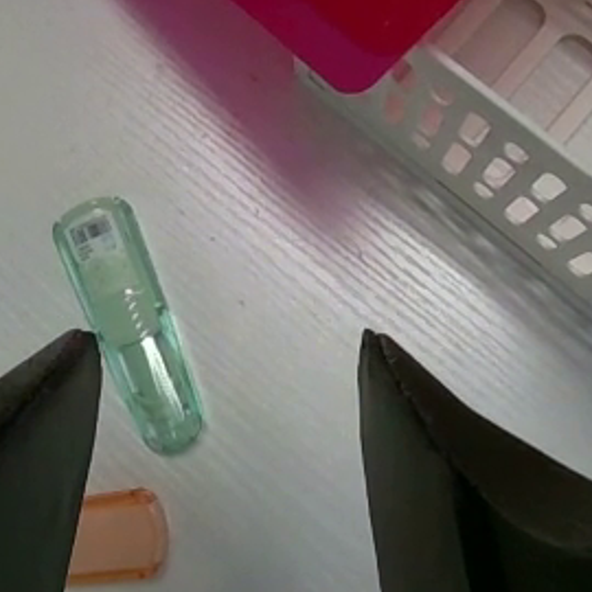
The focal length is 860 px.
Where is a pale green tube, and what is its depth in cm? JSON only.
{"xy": [130, 327], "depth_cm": 27.8}
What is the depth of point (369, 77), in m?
0.19
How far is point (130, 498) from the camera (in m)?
0.27
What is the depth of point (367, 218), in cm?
28.9
